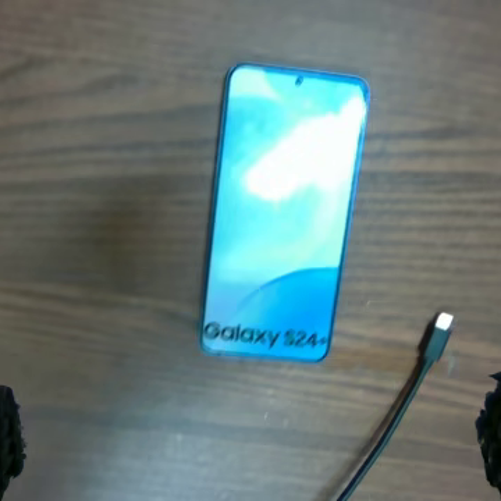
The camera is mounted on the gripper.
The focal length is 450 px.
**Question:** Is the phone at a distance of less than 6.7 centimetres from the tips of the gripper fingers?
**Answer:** no

